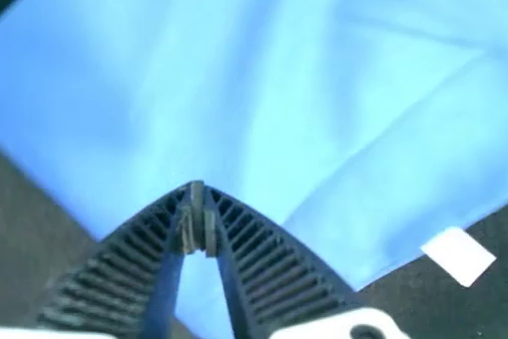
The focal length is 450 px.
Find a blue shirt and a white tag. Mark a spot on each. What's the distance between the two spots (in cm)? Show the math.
Blue shirt: at (313, 50), depth ≈ 18.1 cm
White tag: at (458, 255), depth ≈ 18.6 cm
Gap across the image ≈ 10.2 cm
Depth gap = 18.6 − 18.1 = 0.5 cm
Total distance = √(gap across the image² + depth gap²) = √(10.2² + 0.5²) = 10.2 cm
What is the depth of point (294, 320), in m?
0.083
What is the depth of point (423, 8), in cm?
17.4
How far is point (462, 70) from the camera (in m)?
0.175
